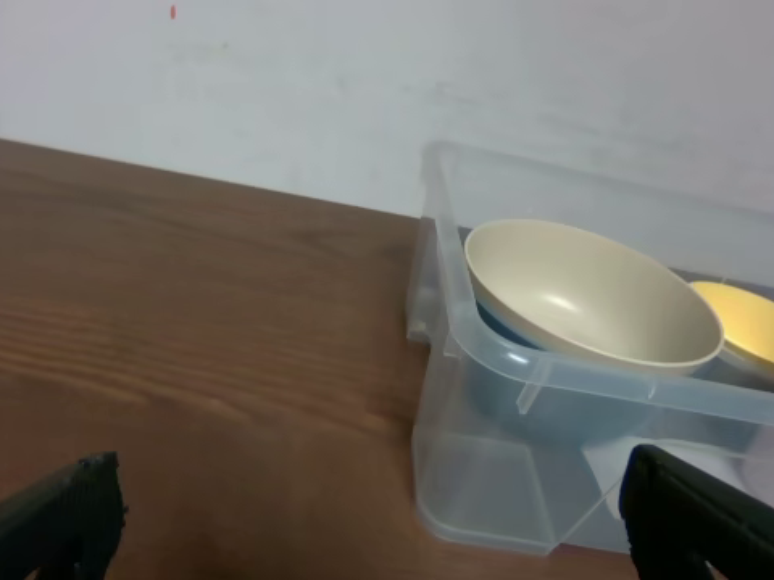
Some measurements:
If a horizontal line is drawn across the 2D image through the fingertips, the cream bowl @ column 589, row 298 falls above it.
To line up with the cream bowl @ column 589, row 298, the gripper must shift right.
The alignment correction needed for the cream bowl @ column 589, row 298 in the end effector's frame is 0.172 m to the right and 0.107 m down.
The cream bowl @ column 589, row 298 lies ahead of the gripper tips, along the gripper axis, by 0.282 m.
